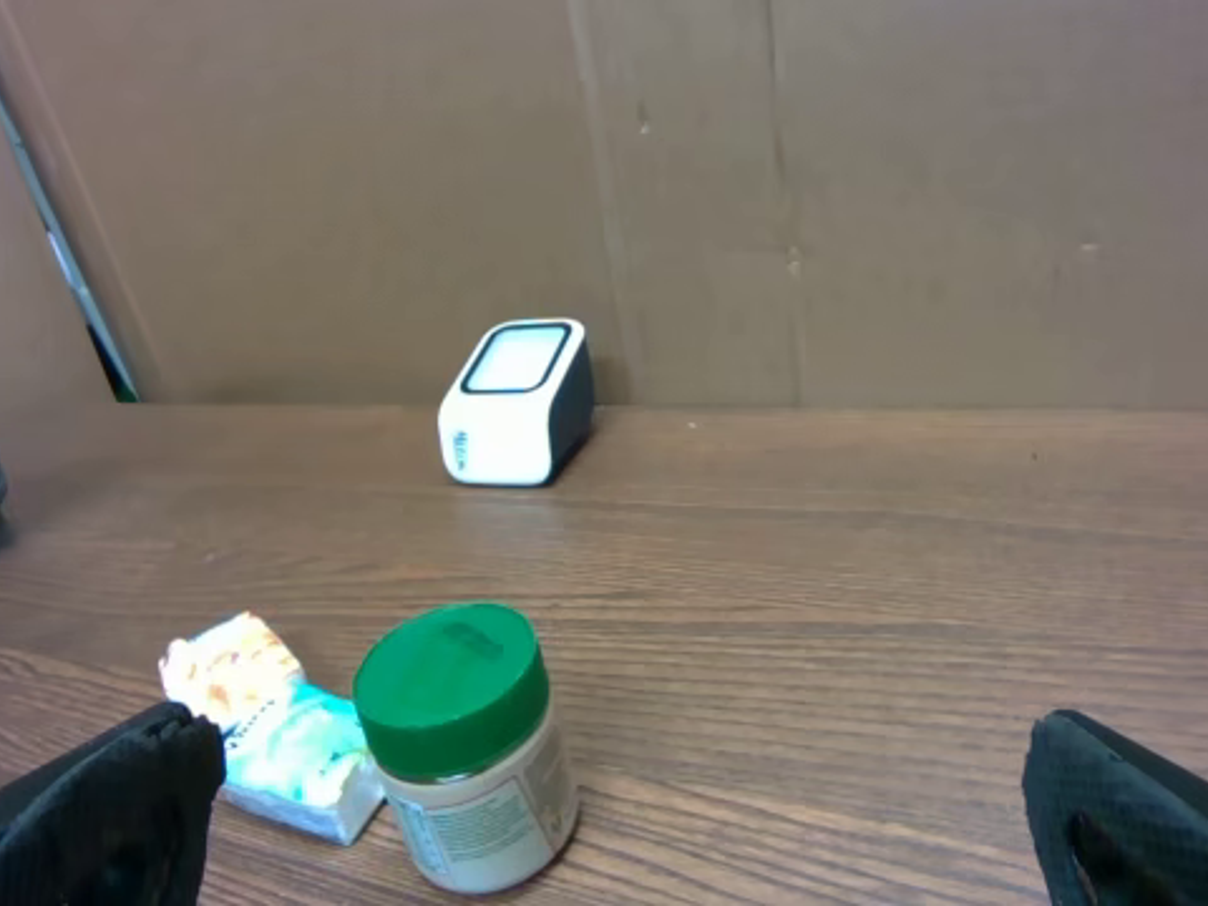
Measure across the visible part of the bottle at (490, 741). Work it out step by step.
True span ≈ 6.0 cm
Edges: (380, 780), (554, 720)
Span in the image = √((554 − 380)² + (780 − 720)²) = 184 px
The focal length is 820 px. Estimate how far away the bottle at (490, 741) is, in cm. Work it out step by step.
Distance = focal length × true span ÷ span in the image = 820 × 6.0 ÷ 184 = 26.7 cm
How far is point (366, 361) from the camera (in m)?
0.813
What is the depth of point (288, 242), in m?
0.785
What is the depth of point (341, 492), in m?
0.635
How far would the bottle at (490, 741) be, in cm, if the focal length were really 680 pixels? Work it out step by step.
Distance = focal length × true span ÷ span in the image = 680 × 6.0 ÷ 184 = 22.2 cm
